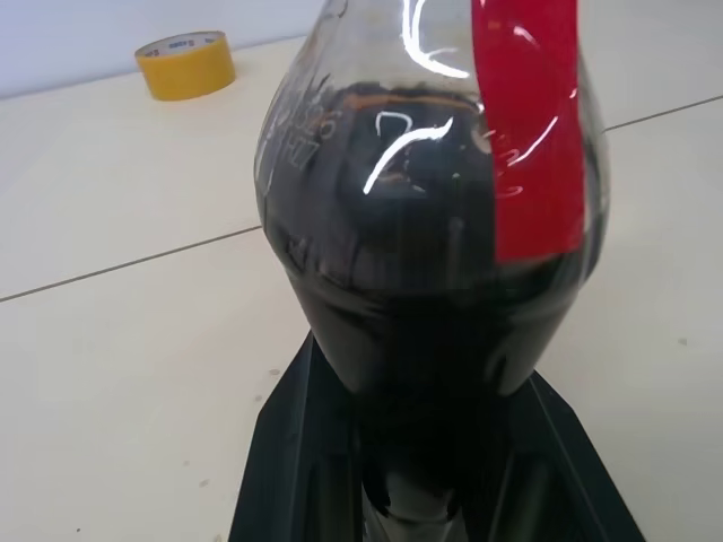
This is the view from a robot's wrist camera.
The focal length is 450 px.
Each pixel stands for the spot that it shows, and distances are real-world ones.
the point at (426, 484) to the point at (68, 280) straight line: 8.8 inches
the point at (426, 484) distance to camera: 2.8 inches
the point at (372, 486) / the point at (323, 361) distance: 0.9 inches
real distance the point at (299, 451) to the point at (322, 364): 0.6 inches
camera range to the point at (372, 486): 2.8 inches
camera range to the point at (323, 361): 2.8 inches
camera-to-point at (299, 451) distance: 2.3 inches
